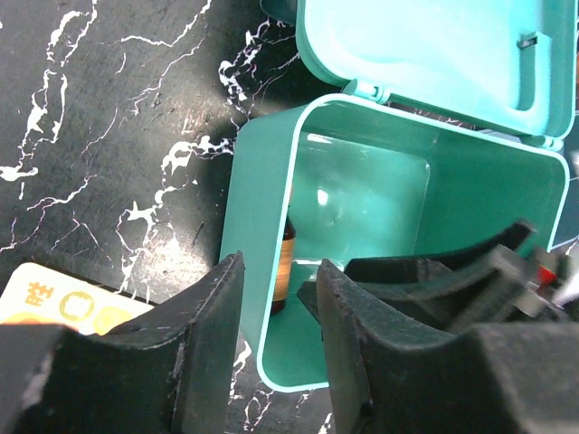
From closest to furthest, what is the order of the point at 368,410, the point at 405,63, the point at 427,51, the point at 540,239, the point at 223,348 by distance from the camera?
the point at 368,410
the point at 223,348
the point at 405,63
the point at 427,51
the point at 540,239

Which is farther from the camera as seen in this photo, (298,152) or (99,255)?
(298,152)

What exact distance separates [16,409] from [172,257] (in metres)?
0.254

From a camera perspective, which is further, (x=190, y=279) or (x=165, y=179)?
(x=190, y=279)

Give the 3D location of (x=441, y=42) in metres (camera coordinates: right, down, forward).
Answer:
(0.103, -0.115, 0.229)

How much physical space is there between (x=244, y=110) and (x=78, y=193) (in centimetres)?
13.4

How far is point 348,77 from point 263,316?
12.3 centimetres

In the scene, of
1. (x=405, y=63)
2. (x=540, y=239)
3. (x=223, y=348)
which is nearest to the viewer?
(x=223, y=348)

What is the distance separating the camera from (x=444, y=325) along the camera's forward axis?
0.160 m

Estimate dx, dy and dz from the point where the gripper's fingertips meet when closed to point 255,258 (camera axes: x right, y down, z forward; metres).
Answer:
(-0.013, 0.002, 0.046)

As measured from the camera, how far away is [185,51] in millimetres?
250

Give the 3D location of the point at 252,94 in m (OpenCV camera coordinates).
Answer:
(-0.023, -0.097, 0.274)

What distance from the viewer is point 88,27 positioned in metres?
0.226

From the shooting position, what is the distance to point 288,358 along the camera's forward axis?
21.5cm

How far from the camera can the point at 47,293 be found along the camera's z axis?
0.784 ft

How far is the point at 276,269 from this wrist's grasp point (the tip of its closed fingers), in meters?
0.022

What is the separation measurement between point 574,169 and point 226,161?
42.2 centimetres

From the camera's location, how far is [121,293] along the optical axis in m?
0.267

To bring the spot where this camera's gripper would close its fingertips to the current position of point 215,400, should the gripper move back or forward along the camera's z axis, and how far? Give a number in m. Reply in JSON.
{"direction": "back", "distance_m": 0.054}

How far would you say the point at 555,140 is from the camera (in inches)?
9.22

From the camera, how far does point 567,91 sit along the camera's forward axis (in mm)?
250

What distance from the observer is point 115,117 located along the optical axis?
0.794 feet

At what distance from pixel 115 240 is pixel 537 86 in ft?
1.073

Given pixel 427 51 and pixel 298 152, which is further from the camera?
pixel 298 152

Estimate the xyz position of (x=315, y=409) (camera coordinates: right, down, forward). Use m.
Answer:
(0.033, 0.195, 0.362)

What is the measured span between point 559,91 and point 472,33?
3.11 inches

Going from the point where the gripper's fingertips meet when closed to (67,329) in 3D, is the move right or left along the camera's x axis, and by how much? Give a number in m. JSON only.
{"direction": "left", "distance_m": 0.021}
